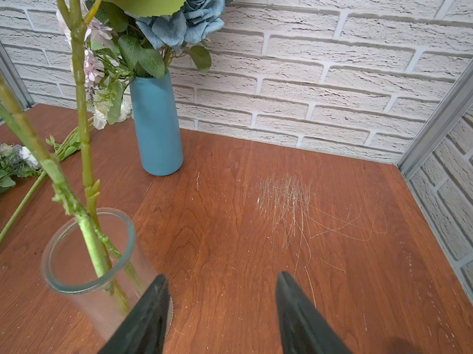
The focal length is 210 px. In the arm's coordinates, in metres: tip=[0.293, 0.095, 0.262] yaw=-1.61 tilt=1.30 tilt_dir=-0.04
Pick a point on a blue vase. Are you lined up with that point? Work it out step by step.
Blue vase: at (156, 127)
Spot straight below the gripper: below the picture
Gap right in the picture ≈ -0.121 m
Gap up in the picture ≈ 0.314 m
Picture right, in the arm's axes = (cos(yaw), sin(yaw)) = (cos(-1.61), sin(-1.61)) = (-0.039, -0.999)
Picture up, in the arm's axes = (-sin(yaw), cos(yaw)) = (0.999, -0.039)
Move = gap right × picture right + gap up × picture up = -0.121 × (-0.039, -0.999) + 0.314 × (0.999, -0.039) = (0.318, 0.109) m
New position = tip + move = (0.293, 0.095) + (0.318, 0.109) = (0.611, 0.204) m
Distance to move = √(0.318² + 0.109²) = 0.336 m
Lined up (within 0.02 m)? 0.336 ≥ 0.02, so no
